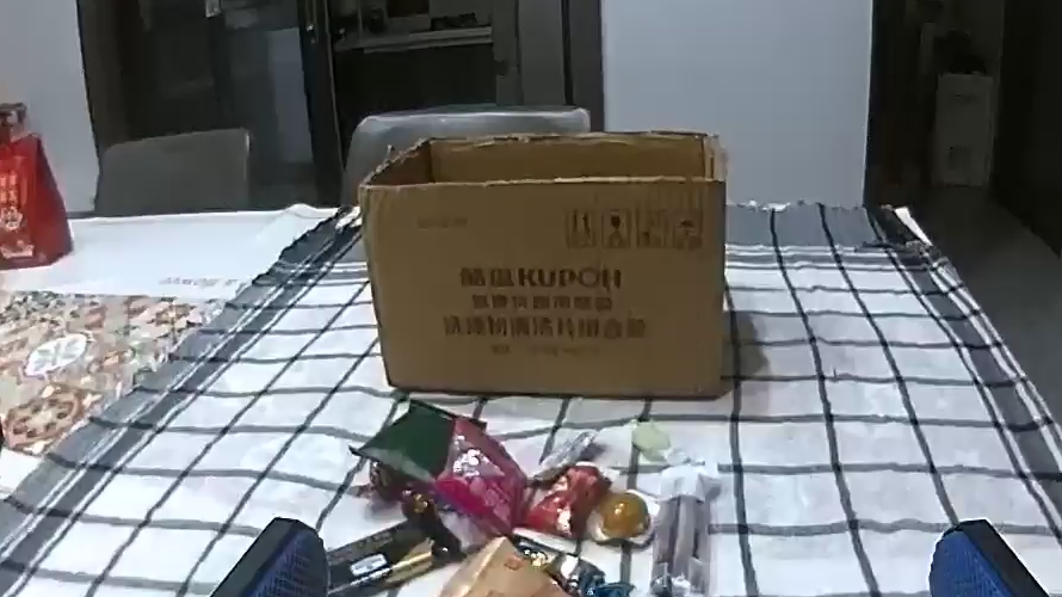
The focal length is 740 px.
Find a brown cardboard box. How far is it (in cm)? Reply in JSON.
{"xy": [530, 260], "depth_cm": 45.2}
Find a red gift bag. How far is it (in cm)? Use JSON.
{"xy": [25, 217], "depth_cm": 78.0}
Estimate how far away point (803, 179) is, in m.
1.627
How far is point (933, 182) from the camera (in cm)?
348.2
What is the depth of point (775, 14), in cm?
147.6
